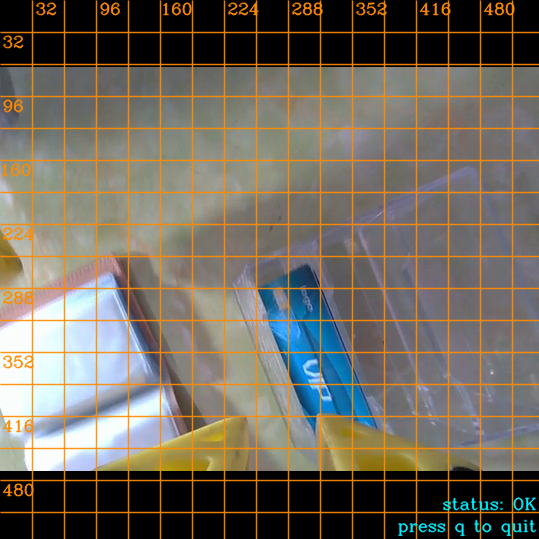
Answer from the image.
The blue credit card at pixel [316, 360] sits 81 mm from the gripper's fingertips.
